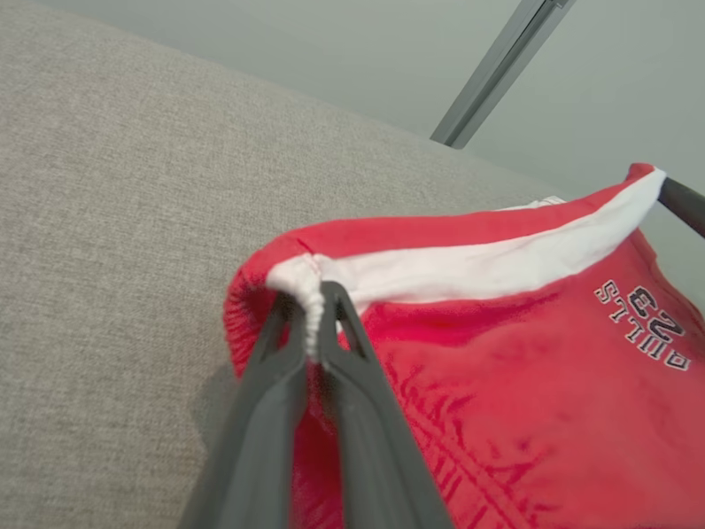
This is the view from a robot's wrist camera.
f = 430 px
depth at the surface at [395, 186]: 0.271 metres
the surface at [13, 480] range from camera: 0.098 metres
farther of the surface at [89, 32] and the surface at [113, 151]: the surface at [89, 32]
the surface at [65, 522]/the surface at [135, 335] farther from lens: the surface at [135, 335]
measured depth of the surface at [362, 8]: 0.543 metres
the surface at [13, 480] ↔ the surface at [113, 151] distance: 0.137 metres
